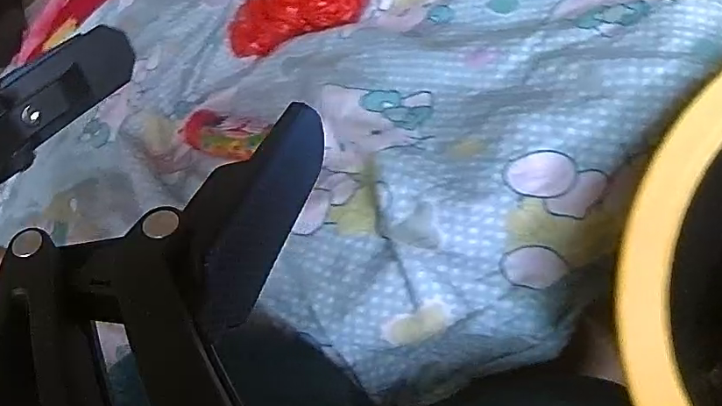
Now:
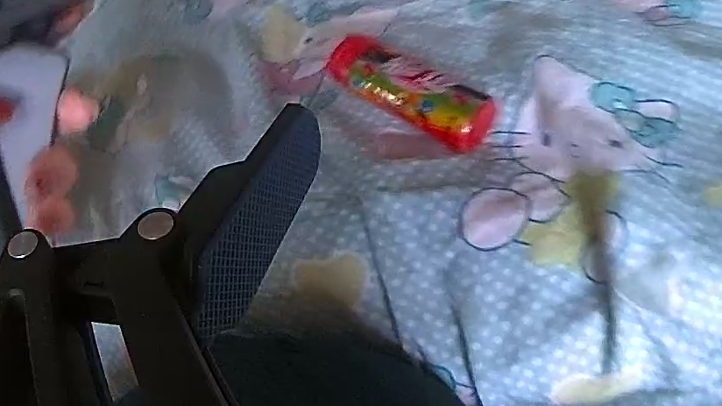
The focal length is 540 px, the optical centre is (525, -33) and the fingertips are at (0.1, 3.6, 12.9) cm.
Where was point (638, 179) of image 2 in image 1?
[392, 152]
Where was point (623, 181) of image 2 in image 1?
[381, 157]
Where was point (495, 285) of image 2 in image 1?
[319, 259]
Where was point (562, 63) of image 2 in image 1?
[337, 86]
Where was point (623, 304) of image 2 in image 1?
[400, 247]
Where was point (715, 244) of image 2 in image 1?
[461, 186]
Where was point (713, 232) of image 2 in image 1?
[459, 178]
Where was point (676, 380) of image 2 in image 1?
[468, 302]
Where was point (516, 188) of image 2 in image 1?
[322, 186]
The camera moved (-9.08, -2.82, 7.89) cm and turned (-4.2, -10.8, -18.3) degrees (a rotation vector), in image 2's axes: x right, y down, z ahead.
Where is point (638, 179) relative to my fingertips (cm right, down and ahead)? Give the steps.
In image 1: (392, 152)
Lens distortion: too large to triangulate
Estimated depth ≈ 21.0 cm
Right of the camera ≈ 4.7 cm
Down from the camera ≈ 8.9 cm
From the fingertips = (right, down, depth) - fingertips = (4.7, 8.9, 21.0) - (0.1, 3.6, 12.9) = (4.6, 5.3, 8.1) cm
Between the fingers? no
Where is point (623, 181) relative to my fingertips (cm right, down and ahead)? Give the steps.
In image 1: (381, 157)
Lens distortion: too large to triangulate
Estimated depth ≈ 21.1 cm
Right of the camera ≈ 4.1 cm
Down from the camera ≈ 9.0 cm
From the fingertips = (right, down, depth) - fingertips = (4.1, 9.0, 21.1) - (0.1, 3.6, 12.9) = (4.0, 5.4, 8.2) cm
Between the fingers? no
